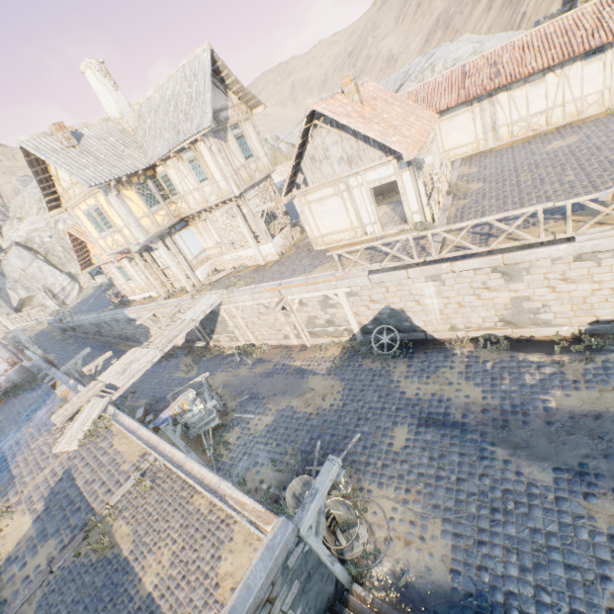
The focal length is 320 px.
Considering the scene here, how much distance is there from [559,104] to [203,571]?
2365 centimetres

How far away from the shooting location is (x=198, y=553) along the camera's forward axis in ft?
19.1

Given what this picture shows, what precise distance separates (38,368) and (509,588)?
24143mm

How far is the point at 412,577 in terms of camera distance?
22.4 feet

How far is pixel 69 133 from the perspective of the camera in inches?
596

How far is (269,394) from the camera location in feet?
45.4

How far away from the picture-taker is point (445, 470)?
8.37m

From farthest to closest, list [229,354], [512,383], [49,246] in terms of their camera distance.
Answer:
[49,246] > [229,354] > [512,383]

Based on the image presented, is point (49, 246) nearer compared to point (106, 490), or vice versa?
point (106, 490)

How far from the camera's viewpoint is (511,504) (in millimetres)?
7189

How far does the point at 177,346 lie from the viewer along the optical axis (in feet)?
71.0

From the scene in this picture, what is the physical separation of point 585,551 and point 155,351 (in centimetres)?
1441

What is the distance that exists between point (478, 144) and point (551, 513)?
1900cm

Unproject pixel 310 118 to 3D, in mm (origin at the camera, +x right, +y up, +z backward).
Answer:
(156, 7346, -12385)

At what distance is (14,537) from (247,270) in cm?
1392

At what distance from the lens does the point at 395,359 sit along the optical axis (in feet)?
40.9

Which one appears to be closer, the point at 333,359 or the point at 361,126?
the point at 361,126

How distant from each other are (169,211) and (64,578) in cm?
1594

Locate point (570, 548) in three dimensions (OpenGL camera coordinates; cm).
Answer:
(524, -479, -623)

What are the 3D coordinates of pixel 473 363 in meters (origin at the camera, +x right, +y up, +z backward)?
(5.68, -1.92, -10.80)

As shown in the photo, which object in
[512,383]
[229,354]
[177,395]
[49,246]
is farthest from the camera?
[49,246]

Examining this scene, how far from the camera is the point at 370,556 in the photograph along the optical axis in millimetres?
7435

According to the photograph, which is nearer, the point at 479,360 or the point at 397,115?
the point at 479,360
